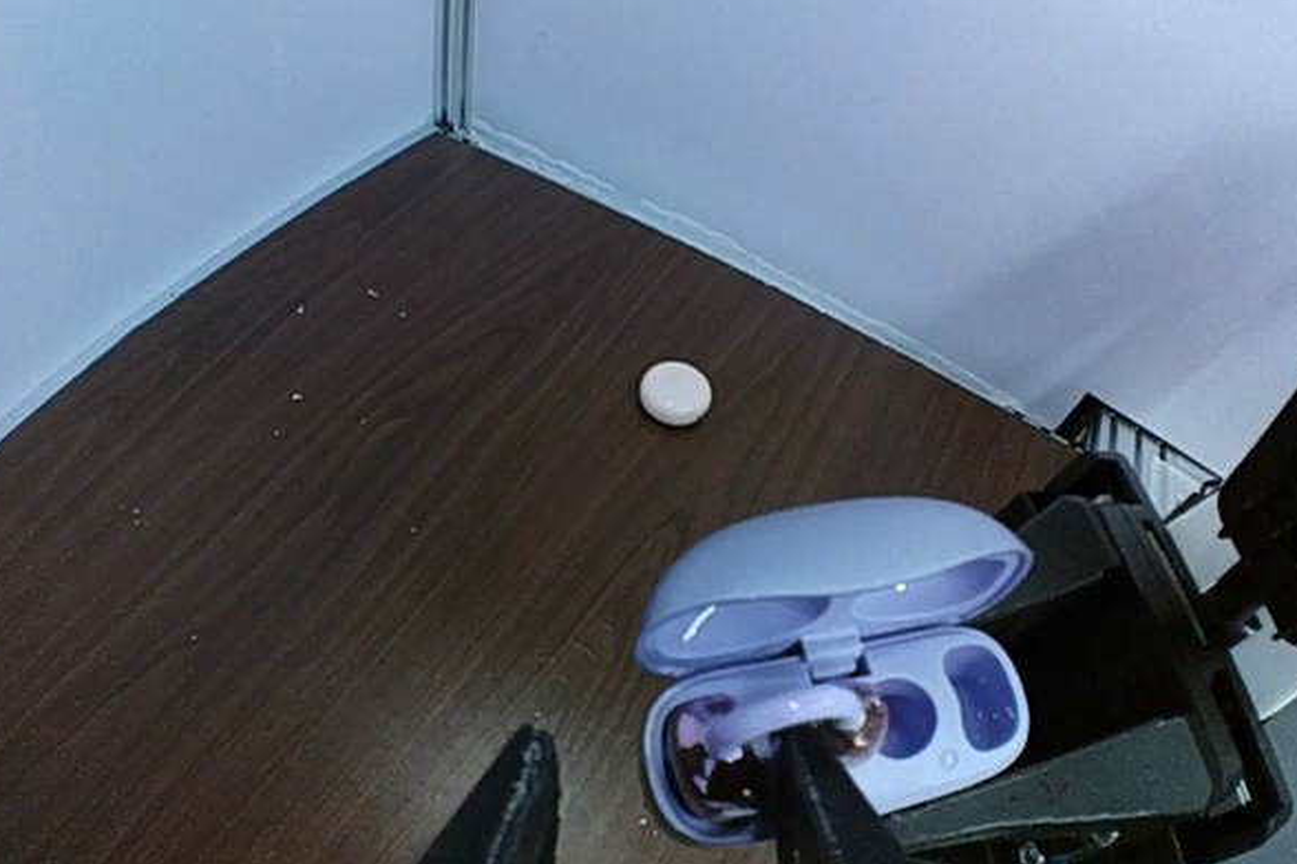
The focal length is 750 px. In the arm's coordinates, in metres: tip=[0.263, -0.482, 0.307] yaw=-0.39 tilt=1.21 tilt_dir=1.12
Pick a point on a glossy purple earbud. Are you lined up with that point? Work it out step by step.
Glossy purple earbud: pixel (785, 719)
Going straight down, the gripper lands at: (665, 766)
Offset right in the picture ≈ 0.014 m
Offset up in the picture ≈ 0.005 m
Picture right, in the arm's axes = (cos(yaw), sin(yaw)) = (cos(-0.39), sin(-0.39)) = (0.925, -0.380)
Picture up, in the arm's axes = (-sin(yaw), cos(yaw)) = (0.380, 0.925)
Move = offset right · picture right + offset up · picture up = 0.014 · (0.925, -0.380) + 0.005 · (0.380, 0.925) = (0.015, -0.001) m
Target = tip + move = (0.263, -0.482) + (0.015, -0.001) = (0.278, -0.483) m
Length of the move = √(0.015² + (-0.001)²) = 0.015 m
Lined up (within 0.02 m)? 0.015 < 0.02, so yes
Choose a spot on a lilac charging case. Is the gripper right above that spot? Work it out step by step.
Lilac charging case: pixel (840, 641)
Going straight down, the gripper lands at: (665, 766)
Offset right in the picture ≈ 0.027 m
Offset up in the picture ≈ 0.020 m
Picture right, in the arm's axes = (cos(yaw), sin(yaw)) = (cos(-0.39), sin(-0.39)) = (0.925, -0.380)
Picture up, in the arm's axes = (-sin(yaw), cos(yaw)) = (0.380, 0.925)
Move = offset right · picture right + offset up · picture up = 0.027 · (0.925, -0.380) + 0.020 · (0.380, 0.925) = (0.033, 0.008) m
Target = tip + move = (0.263, -0.482) + (0.033, 0.008) = (0.296, -0.474) m
Length of the move = √(0.033² + 0.008²) = 0.034 m
Lined up (within 0.02 m)? 0.034 ≥ 0.02, so no
